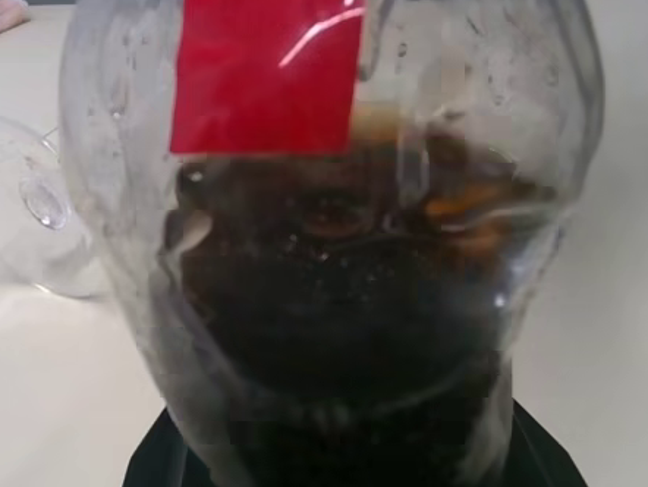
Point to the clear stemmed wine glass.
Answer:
[30,209]

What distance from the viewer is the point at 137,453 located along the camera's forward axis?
0.07 m

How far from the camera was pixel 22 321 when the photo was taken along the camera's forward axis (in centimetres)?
21.1

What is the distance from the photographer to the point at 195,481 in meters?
0.06

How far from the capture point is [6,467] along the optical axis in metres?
0.16
